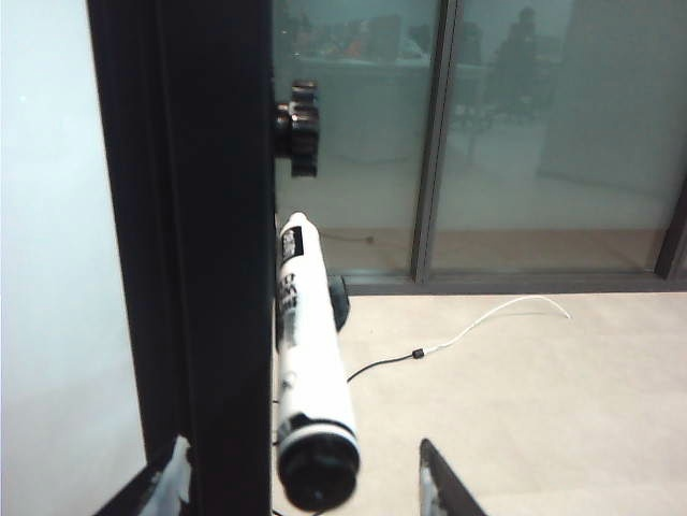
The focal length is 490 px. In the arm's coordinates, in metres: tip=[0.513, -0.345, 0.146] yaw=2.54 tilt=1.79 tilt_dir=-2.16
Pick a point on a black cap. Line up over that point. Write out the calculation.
Black cap: at (319, 473)
Going straight down, the gripper lands at: (304, 446)
Offset right in the image: about 0.003 m
Offset up in the image: about -0.010 m
Image right, in the arm's axes = (cos(yaw), sin(yaw)) = (cos(2.54), sin(2.54)) = (-0.824, 0.566)
Image up, in the arm's axes = (-sin(yaw), cos(yaw)) = (-0.566, -0.824)
Move = offset right * image right + offset up * image up = 0.003 * (-0.824, 0.566) + (-0.010) * (-0.566, -0.824) = (0.003, 0.010) m
New position = tip + move = (0.513, -0.345) + (0.003, 0.010) = (0.516, -0.335) m
Length of the move = sqrt(0.003^2 + 0.010^2) = 0.010 m
Lined up before the move (within 0.02 m)? 0.010 < 0.02, so yes
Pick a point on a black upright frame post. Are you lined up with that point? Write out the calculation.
Black upright frame post: at (203, 246)
Going straight down, the gripper lands at: (304, 446)
Offset right in the image: about -0.027 m
Offset up in the image: about 0.027 m
Image right, in the arm's axes = (cos(yaw), sin(yaw)) = (cos(2.54), sin(2.54)) = (-0.824, 0.566)
Image up, in the arm's axes = (-sin(yaw), cos(yaw)) = (-0.566, -0.824)
Move = offset right * image right + offset up * image up = -0.027 * (-0.824, 0.566) + 0.027 * (-0.566, -0.824) = (0.007, -0.038) m
New position = tip + move = (0.513, -0.345) + (0.007, -0.038) = (0.520, -0.383) m
Length of the move = sqrt(0.007^2 + (-0.038)^2) = 0.039 m
Lined up (within 0.02 m)? 0.039 >= 0.02, so no
